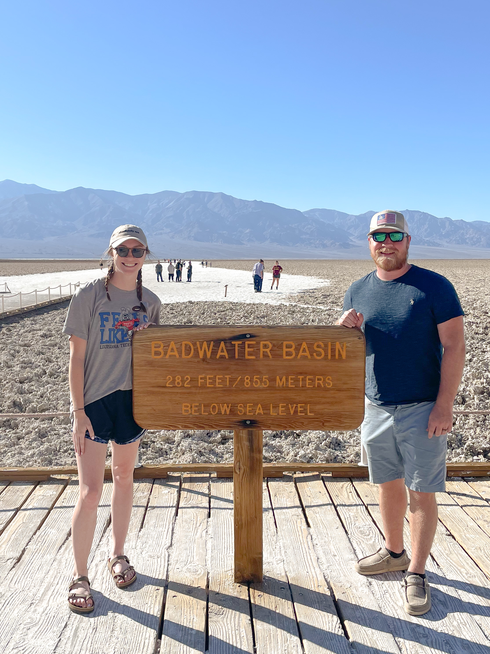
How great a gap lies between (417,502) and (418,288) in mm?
1095

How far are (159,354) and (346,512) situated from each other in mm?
1893

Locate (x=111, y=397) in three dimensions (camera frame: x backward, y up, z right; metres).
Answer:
(-2.67, -0.36, -0.68)

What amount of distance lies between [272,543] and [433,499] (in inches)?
42.4

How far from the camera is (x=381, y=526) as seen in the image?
3420mm

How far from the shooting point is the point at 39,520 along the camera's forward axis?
3482 mm

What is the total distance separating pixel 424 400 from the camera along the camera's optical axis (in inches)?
104

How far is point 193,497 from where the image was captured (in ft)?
12.6

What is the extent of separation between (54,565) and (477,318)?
42.1 ft

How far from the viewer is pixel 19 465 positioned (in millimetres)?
6243

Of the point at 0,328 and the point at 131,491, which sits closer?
the point at 131,491

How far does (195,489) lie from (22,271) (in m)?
54.6

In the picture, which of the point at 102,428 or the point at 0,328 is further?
the point at 0,328

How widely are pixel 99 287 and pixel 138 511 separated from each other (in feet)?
5.73

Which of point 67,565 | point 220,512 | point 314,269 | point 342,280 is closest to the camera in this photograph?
point 67,565

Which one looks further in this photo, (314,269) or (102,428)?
(314,269)

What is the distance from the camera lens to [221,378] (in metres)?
2.58

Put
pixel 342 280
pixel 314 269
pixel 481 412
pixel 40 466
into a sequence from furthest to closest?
pixel 314 269, pixel 342 280, pixel 40 466, pixel 481 412

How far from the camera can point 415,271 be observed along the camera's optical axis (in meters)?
2.65

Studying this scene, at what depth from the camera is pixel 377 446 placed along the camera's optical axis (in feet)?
9.21

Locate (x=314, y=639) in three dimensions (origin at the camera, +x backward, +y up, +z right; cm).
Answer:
(-248, -146, 32)

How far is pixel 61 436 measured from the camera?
7050 millimetres

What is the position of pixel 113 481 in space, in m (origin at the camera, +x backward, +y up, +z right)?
(-3.03, -0.89, -0.76)
